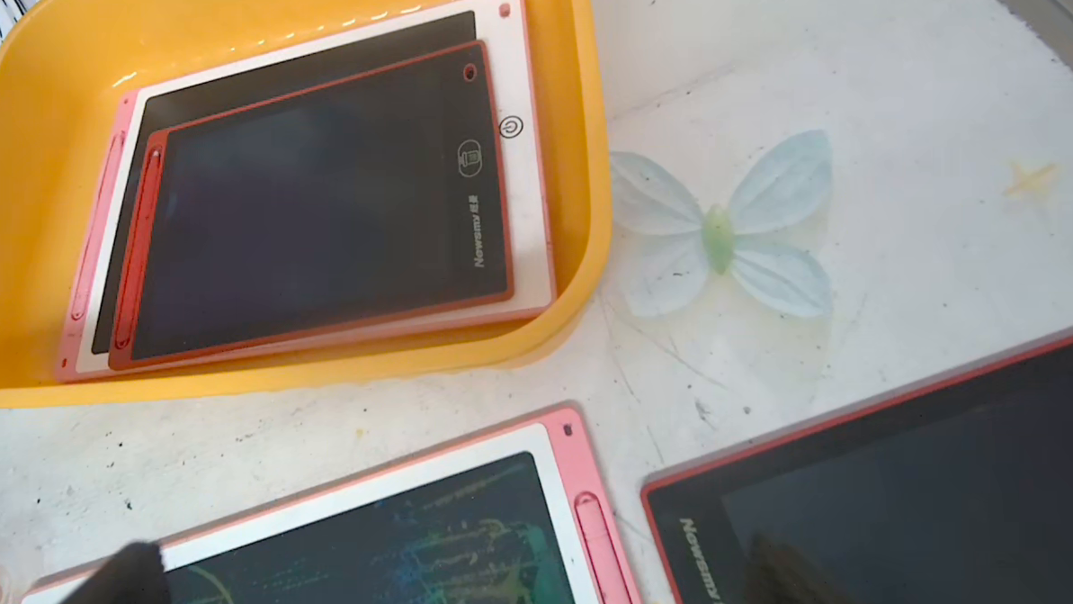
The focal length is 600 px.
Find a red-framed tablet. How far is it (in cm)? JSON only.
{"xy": [319, 218], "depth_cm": 33.4}
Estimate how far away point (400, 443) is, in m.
0.288
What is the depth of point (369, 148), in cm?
34.5
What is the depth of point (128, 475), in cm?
31.7
